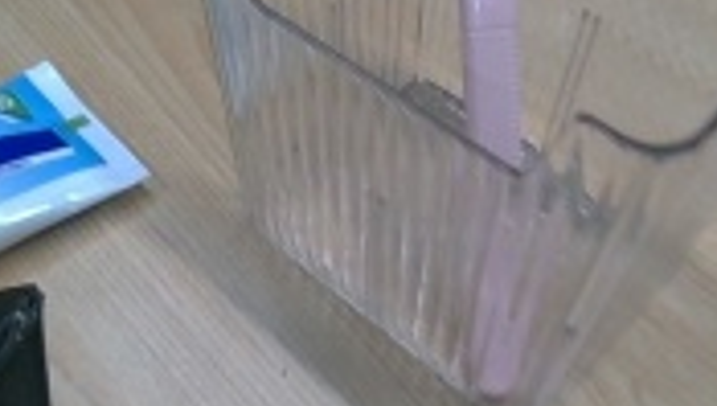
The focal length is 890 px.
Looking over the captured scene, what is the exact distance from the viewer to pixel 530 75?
252 millimetres

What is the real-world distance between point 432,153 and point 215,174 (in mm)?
113

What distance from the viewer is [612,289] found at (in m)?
0.165

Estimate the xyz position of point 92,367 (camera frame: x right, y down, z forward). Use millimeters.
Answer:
(-68, 42, 221)

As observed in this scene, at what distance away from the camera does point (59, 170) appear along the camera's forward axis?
24.5 cm

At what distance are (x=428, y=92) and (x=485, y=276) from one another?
0.116 m

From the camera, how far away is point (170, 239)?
0.809 ft

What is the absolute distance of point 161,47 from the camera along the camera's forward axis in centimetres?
29.7

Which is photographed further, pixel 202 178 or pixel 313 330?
pixel 202 178

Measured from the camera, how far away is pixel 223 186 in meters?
0.259

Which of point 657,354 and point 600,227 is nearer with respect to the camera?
point 600,227

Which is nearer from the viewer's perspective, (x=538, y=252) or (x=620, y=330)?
(x=538, y=252)

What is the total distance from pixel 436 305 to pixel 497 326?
0.017m

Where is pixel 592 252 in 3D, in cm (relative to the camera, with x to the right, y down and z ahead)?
(3.9, 0.8, 15.1)

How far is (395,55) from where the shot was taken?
10.62 inches

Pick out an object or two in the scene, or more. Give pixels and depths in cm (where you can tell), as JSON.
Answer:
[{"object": "toothbrush", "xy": [489, 18], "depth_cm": 20.1}, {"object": "cup", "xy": [559, 100]}]

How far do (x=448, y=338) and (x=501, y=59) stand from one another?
0.064 meters

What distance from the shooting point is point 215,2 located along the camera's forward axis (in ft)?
0.613
